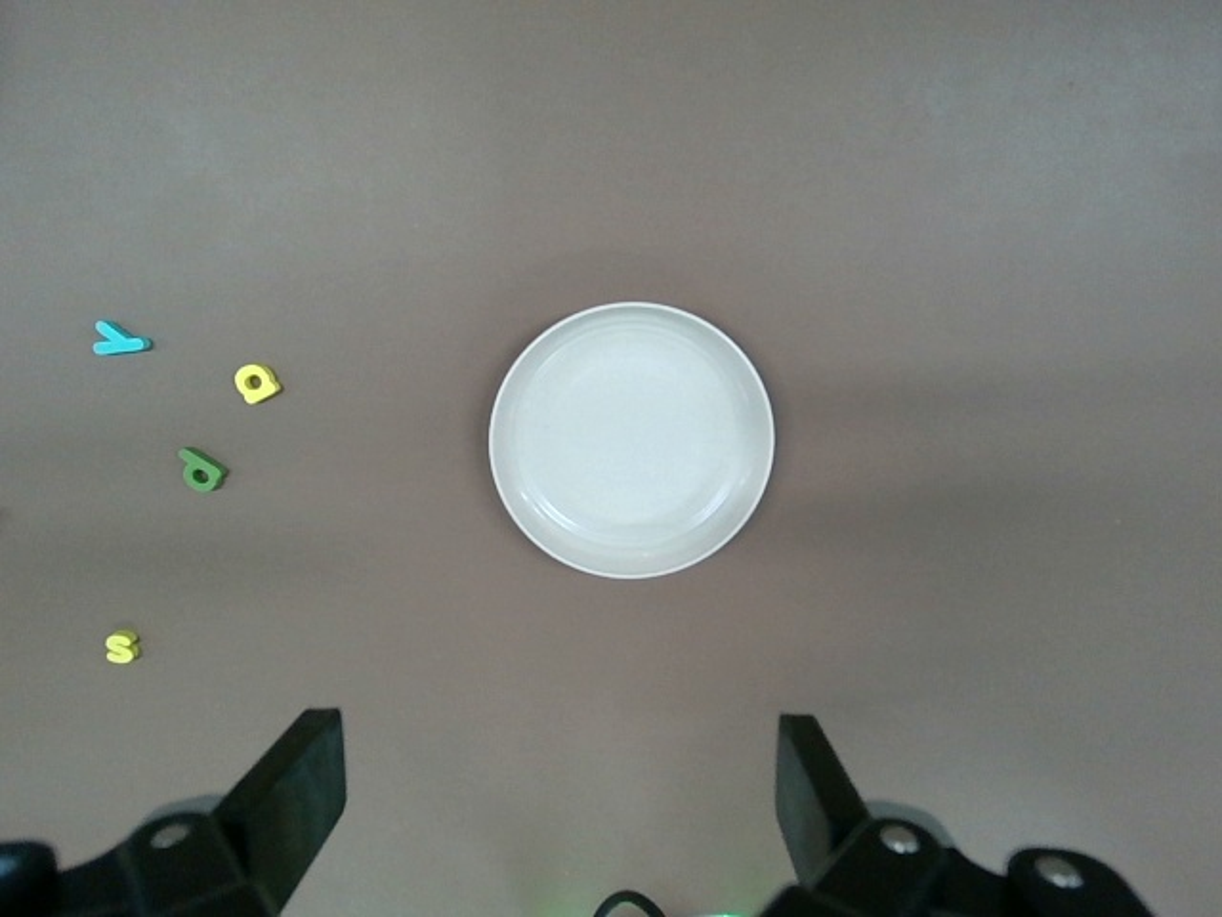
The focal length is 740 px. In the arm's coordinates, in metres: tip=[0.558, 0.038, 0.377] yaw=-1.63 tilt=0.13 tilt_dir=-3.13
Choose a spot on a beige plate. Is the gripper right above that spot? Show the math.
Beige plate: at (631, 438)
Going straight down, the gripper lands at: (589, 414)
Gap right in the image ≈ 0.030 m
Gap up in the image ≈ -0.018 m
Image right, in the arm's axes = (cos(yaw), sin(yaw)) = (cos(-1.63), sin(-1.63)) = (-0.059, -0.998)
Image up, in the arm's axes = (-sin(yaw), cos(yaw)) = (0.998, -0.059)
Move = gap right * image right + gap up * image up = 0.030 * (-0.059, -0.998) + (-0.018) * (0.998, -0.059) = (-0.020, -0.029) m
New position = tip + move = (0.558, 0.038) + (-0.020, -0.029) = (0.538, 0.009) m
Length of the move = sqrt((-0.020)^2 + (-0.029)^2) = 0.035 m
Lined up (within 0.02 m)? 0.035 >= 0.02, so no
